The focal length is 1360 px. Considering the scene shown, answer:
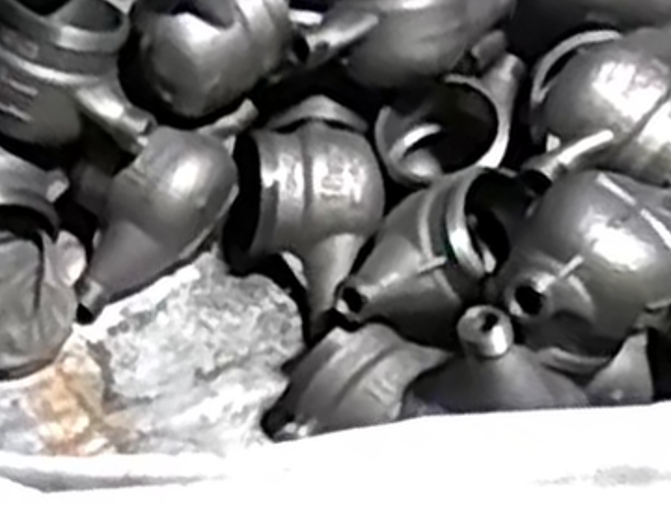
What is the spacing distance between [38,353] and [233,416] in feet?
0.404

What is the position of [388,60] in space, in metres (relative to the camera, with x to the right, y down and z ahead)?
(0.030, -0.111, 0.808)

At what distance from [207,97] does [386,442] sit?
0.305 meters

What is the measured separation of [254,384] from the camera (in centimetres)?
81.8

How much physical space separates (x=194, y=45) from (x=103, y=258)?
0.456ft

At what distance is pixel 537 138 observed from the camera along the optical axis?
0.797 metres

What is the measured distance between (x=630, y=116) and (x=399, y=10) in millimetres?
145

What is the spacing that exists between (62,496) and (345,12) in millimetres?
376

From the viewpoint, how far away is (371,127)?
850mm

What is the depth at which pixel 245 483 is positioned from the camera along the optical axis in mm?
564

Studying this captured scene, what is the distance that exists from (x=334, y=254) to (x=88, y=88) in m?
0.177

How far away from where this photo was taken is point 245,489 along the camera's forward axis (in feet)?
1.843

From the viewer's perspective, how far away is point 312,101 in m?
0.857

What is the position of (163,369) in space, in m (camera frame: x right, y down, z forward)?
(-0.105, 0.072, 0.826)

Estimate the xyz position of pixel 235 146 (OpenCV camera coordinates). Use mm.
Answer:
(-62, -65, 842)

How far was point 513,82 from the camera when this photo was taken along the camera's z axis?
90.1 cm

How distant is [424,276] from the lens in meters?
0.757

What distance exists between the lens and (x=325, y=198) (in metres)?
0.821
